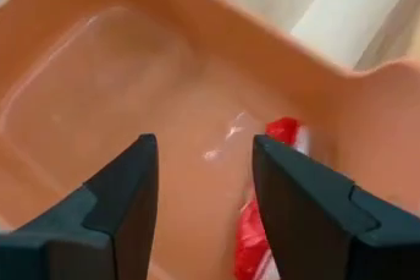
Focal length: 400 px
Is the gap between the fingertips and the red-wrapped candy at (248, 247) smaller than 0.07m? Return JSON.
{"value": false}
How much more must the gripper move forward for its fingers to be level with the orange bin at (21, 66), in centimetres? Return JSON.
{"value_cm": 12.2}
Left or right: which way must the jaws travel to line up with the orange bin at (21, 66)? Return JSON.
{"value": "left"}
